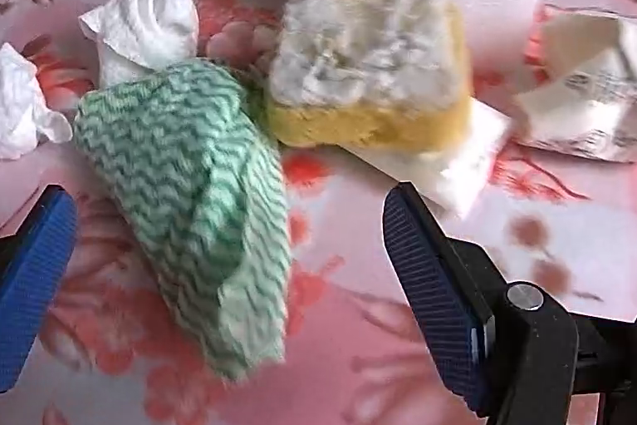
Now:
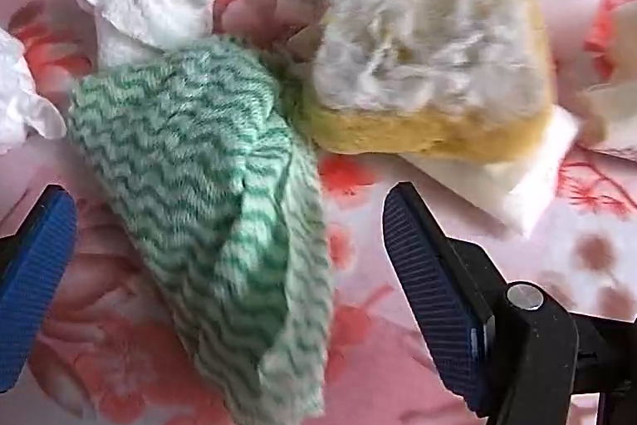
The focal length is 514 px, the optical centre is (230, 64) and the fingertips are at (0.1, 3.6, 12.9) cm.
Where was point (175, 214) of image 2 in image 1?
[160, 189]
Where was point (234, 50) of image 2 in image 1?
[211, 66]
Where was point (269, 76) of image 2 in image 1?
[238, 84]
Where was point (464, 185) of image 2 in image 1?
[404, 174]
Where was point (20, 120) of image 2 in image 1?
[33, 127]
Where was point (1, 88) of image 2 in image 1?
[18, 98]
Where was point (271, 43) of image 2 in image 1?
[246, 66]
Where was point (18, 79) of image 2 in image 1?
[32, 93]
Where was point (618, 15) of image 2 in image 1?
[549, 28]
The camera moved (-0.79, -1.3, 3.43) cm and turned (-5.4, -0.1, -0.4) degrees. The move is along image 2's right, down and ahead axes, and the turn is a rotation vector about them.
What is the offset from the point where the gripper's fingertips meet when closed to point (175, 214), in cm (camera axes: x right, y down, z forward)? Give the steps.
Match in image 1: (160, 189)
Lens distortion: small
Without the rotation = (160, 189) rotated by (5.4, 0.1, 0.4) degrees = (161, 138)
Disparity in y = 138 - 214 = -76 px
Pixels from centre = 138 - 64 = 74 px
Depth = (focal length × move down - pixels from centre × move ahead) / disparity = (514 × (-1.3) - 74 × 3.43) / (-76) = (-668.2 - 253.82) / (-76) = -922.02 / (-76) = 12.1 cm
Right of the camera = (x - centre x) × depth / focal length = (175 - 230) × 12.1 / 514 = -1.3 cm
Down from the camera = (y - centre y) × depth / focal length = (214 - 64) × 12.1 / 514 = 3.5 cm
Offset = (right, down, depth) - fingertips = (-1.3, 3.5, 12.1) - (0.1, 3.6, 12.9) = (-1.4, -0.1, -0.8) cm
Between the fingers? yes
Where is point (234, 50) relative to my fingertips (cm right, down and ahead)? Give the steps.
Match in image 1: (211, 66)
Lens distortion: small
Without the rotation = (211, 66) rotated by (5.4, 0.1, 0.4) degrees = (212, 17)
Disparity in y = 17 - 50 = -33 px
Pixels from centre = 17 - 64 = -47 px
Depth = (focal length × move down - pixels from centre × move ahead) / disparity = (514 × (-1.3) - (-47) × 3.43) / (-33) = (-668.2 - (-161.21)) / (-33) = -506.99 / (-33) = 15.4 cm
Right of the camera = (x - centre x) × depth / focal length = (234 - 230) × 15.4 / 514 = 0.1 cm
Down from the camera = (y - centre y) × depth / focal length = (50 - 64) × 15.4 / 514 = -0.4 cm
Offset = (right, down, depth) - fingertips = (0.1, -0.4, 15.4) - (0.1, 3.6, 12.9) = (0.0, -4.0, 2.5) cm
Between the fingers? no
